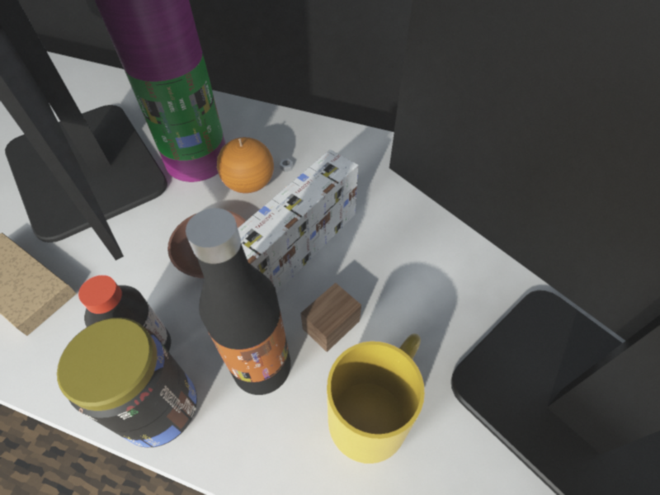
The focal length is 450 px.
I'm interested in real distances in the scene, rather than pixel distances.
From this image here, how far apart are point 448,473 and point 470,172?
26.6 centimetres

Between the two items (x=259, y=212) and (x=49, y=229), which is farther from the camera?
(x=49, y=229)

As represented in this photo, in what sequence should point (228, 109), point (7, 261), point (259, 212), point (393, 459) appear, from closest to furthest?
point (393, 459) → point (259, 212) → point (7, 261) → point (228, 109)

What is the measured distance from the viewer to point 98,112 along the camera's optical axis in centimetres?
67.6

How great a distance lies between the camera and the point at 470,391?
1.413 feet

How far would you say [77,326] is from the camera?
19.05 inches

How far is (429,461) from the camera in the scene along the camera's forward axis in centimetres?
40.5

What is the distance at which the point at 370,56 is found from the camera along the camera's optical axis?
0.75 m

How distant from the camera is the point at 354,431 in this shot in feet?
1.07

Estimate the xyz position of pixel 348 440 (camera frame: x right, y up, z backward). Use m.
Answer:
(0.015, -0.152, -0.354)

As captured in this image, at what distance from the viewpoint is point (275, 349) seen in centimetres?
37.7

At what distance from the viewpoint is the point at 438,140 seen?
1.216 ft

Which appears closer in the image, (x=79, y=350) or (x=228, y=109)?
(x=79, y=350)

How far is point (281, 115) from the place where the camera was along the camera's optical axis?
0.69 meters

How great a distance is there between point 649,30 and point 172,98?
43.9 cm

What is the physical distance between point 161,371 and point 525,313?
365 millimetres

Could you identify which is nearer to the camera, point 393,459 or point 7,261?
point 393,459

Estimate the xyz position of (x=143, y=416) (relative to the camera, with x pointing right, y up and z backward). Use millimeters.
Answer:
(-144, -130, -346)

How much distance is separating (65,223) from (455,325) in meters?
0.48

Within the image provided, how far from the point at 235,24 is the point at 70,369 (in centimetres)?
67.4

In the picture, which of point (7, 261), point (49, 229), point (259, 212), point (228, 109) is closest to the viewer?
point (259, 212)

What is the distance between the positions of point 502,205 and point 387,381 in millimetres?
192

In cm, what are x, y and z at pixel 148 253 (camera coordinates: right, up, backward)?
(-21.8, -0.7, -53.8)
